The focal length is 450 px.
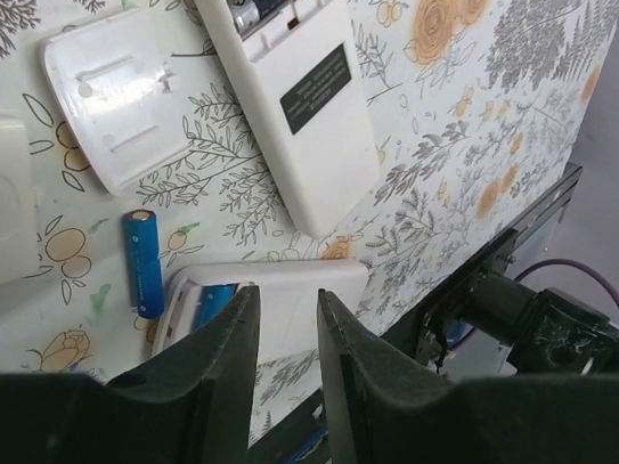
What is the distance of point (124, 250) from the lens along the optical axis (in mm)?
160

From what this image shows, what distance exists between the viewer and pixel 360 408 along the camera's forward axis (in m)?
0.062

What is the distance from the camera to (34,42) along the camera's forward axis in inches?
4.53

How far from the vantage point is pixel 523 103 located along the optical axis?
388mm

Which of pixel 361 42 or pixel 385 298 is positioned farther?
pixel 385 298

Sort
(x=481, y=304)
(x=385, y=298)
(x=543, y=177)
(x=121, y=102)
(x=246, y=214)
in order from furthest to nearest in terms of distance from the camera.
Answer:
(x=543, y=177)
(x=481, y=304)
(x=385, y=298)
(x=246, y=214)
(x=121, y=102)

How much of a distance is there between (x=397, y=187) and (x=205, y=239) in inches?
5.68

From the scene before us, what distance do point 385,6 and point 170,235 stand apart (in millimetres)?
144

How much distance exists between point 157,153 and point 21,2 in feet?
0.185

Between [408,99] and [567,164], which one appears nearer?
[408,99]

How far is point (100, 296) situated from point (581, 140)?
0.653 metres

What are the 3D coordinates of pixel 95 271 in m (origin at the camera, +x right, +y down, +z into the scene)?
(-0.076, 0.014, 0.155)

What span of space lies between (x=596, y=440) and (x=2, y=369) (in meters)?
0.170

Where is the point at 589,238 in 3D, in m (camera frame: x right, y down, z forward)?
(0.416, 0.010, 0.674)

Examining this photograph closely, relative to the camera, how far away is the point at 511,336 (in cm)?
43.4

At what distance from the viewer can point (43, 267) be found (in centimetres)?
14.0

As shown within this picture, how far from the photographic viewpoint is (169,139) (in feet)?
0.505

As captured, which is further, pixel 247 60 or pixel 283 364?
pixel 283 364

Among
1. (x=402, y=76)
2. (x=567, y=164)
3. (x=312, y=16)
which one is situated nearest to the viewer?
(x=312, y=16)

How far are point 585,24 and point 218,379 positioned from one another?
481mm

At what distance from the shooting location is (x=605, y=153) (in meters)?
0.603

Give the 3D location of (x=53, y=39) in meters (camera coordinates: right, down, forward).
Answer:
(-0.068, -0.051, 0.117)

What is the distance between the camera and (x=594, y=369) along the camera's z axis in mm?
388
